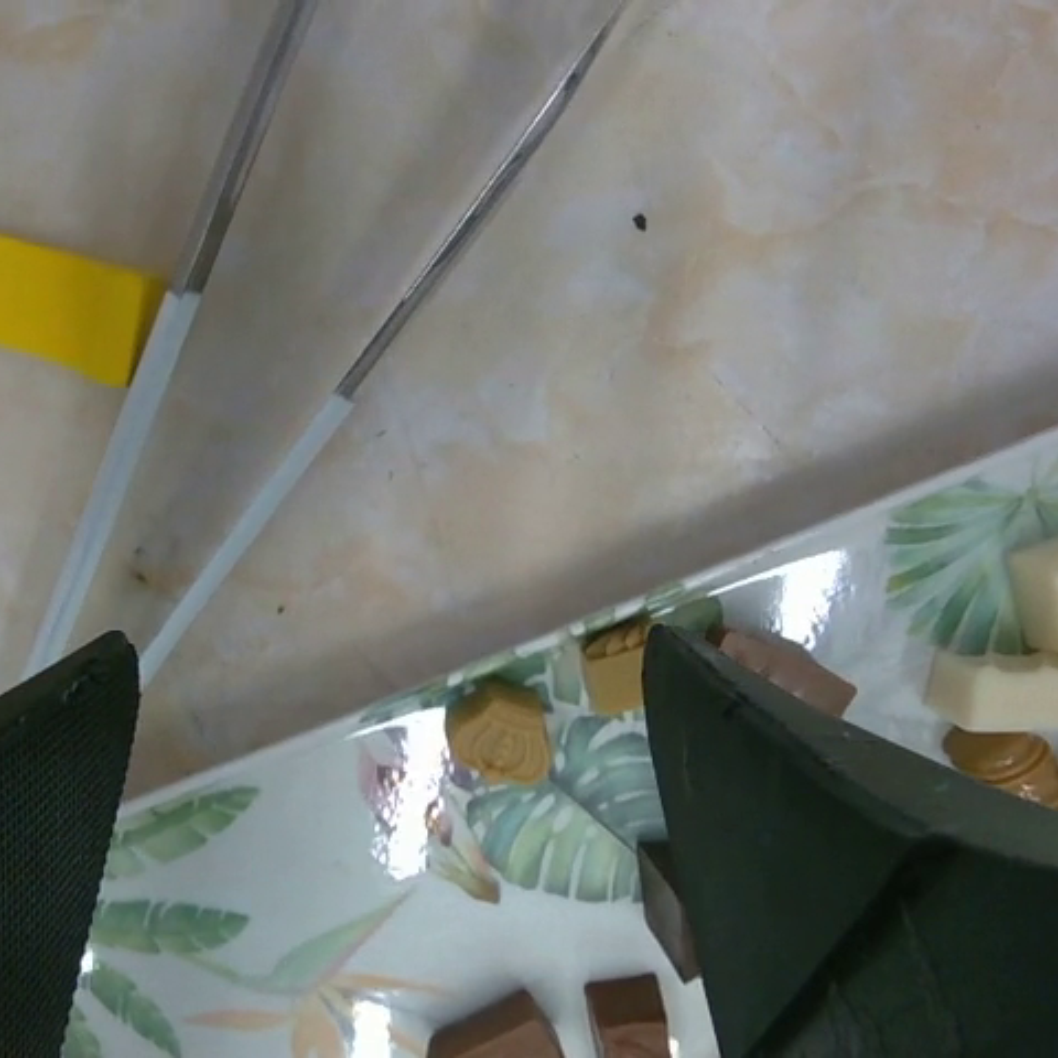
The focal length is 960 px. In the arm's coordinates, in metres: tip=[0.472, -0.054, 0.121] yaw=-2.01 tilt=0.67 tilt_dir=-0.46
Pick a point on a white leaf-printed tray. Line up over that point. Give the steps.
White leaf-printed tray: at (344, 891)
Spot straight below the gripper: (385, 531)
Error right in the picture ~ -0.011 m
Error up in the picture ~ -0.103 m
Picture right, in the arm's axes = (cos(yaw), sin(yaw)) = (cos(-2.01), sin(-2.01)) = (-0.425, -0.905)
Picture up, in the arm's axes = (-sin(yaw), cos(yaw)) = (0.905, -0.425)
Move = error right * picture right + error up * picture up = -0.011 * (-0.425, -0.905) + (-0.103) * (0.905, -0.425) = (-0.089, 0.054) m
Goal = tip + move = (0.472, -0.054) + (-0.089, 0.054) = (0.383, 0.000) m
Length of the move = sqrt((-0.089)**2 + 0.054**2) = 0.104 m
Lined up to begin with (within 0.02 m)? 0.104 >= 0.02, so no
